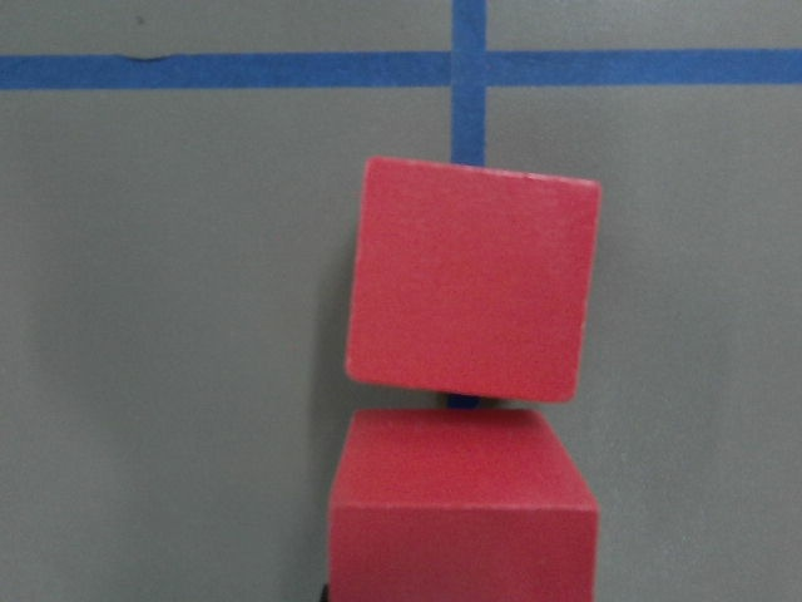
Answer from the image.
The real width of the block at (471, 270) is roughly 5 cm.
